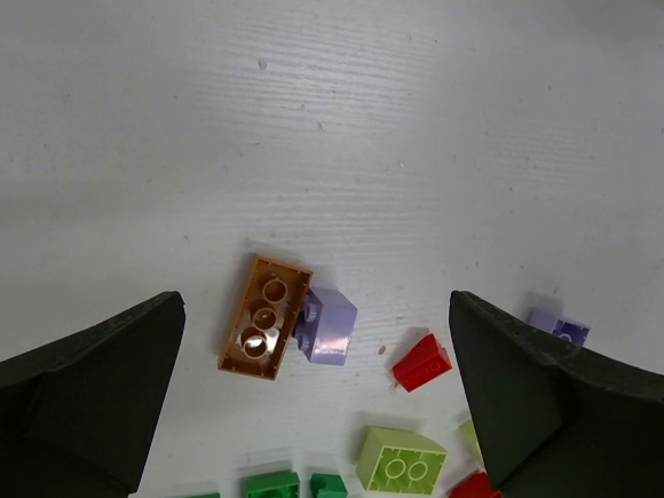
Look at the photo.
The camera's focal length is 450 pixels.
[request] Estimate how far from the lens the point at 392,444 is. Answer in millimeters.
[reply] 264 mm
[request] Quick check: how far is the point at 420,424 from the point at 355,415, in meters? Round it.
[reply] 0.05 m
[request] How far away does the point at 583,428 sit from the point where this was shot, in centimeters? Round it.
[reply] 7 cm
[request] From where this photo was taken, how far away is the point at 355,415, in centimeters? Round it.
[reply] 28 cm
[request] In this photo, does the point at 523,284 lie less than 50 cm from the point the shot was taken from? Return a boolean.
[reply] true
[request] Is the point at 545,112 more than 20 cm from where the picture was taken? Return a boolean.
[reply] true
